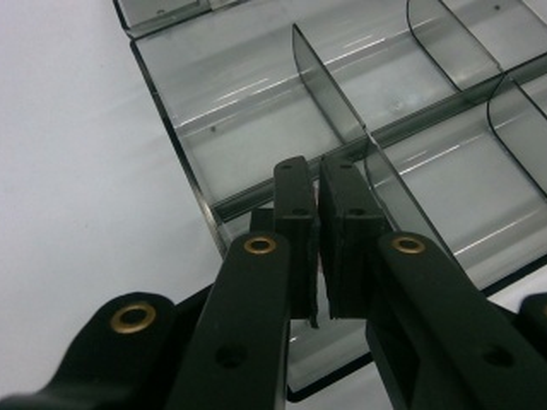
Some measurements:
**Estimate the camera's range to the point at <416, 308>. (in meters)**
~0.060 m

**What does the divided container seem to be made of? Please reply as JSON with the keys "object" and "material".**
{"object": "divided container", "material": "clear plastic"}

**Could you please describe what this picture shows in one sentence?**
A black gripper with brass-coloured rings at its joints reaches over a clear, smoky-grey container divided into compartments, which rests on a plain white surface.

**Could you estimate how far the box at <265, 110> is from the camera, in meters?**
~0.167 m

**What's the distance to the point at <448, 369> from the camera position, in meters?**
~0.050 m

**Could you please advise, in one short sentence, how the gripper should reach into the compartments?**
Please lower the fingers slowly between the dividers so they don't knock against the thin walls.

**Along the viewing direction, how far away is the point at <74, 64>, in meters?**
~0.187 m

